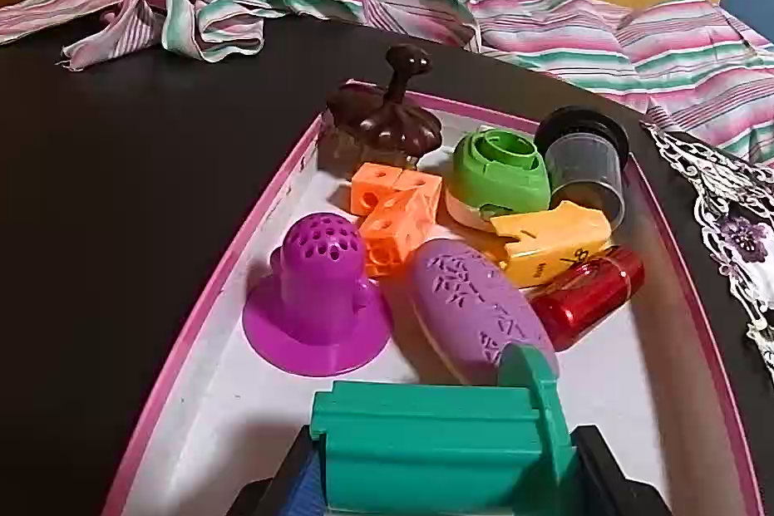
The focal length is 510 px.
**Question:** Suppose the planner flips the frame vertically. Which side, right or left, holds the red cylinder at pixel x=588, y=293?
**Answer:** right

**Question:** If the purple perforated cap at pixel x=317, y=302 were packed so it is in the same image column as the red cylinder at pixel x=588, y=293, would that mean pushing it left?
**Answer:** no

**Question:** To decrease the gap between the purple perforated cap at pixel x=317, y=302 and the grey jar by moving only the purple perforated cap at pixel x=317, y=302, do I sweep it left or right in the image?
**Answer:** right

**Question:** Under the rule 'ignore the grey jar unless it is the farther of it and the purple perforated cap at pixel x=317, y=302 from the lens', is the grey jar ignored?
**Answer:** no

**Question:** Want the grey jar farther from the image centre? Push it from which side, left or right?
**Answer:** left

